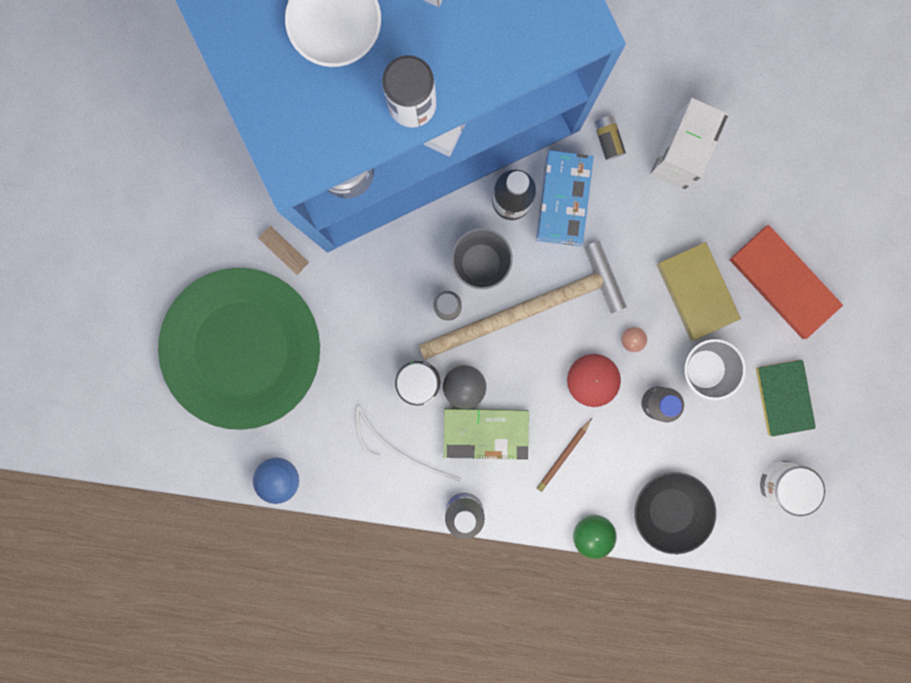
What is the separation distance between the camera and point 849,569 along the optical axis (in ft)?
7.12

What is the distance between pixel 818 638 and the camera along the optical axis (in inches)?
117.69

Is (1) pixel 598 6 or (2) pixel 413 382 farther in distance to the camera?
(2) pixel 413 382

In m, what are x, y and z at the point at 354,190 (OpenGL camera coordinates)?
(-0.128, 0.191, -1.804)

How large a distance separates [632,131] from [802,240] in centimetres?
30.9

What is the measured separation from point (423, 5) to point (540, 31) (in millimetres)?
134

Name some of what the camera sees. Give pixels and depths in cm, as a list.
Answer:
- block (283, 250): 216.2 cm
- bowl (675, 513): 216.7 cm

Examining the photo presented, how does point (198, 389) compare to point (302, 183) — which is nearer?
point (302, 183)

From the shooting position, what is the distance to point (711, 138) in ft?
6.62

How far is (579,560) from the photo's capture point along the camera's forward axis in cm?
299.2

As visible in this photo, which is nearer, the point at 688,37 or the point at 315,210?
the point at 315,210

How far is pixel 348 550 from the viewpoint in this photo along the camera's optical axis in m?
2.99

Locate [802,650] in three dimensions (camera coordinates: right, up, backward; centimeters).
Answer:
(73.1, -65.0, -298.9)

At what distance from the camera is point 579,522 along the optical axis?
2.13 meters

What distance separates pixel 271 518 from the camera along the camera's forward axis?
2.99 meters

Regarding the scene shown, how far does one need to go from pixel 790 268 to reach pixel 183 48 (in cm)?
98.4

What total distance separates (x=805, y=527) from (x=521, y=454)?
0.45 m

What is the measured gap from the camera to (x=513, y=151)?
216.2 cm
